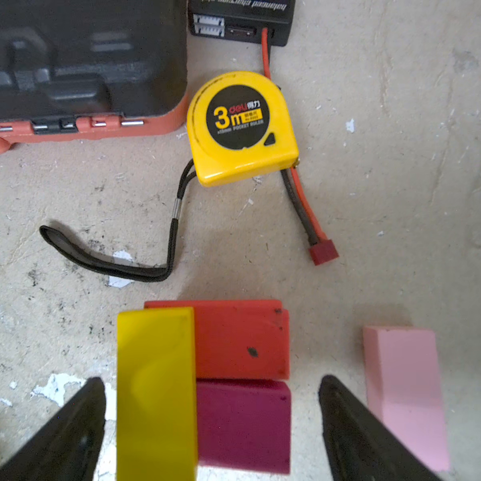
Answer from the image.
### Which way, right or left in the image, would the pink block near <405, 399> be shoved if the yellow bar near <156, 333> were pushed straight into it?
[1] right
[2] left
1

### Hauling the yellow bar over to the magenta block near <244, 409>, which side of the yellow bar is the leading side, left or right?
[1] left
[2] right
2

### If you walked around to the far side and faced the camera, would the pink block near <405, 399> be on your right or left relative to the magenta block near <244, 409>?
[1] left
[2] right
1

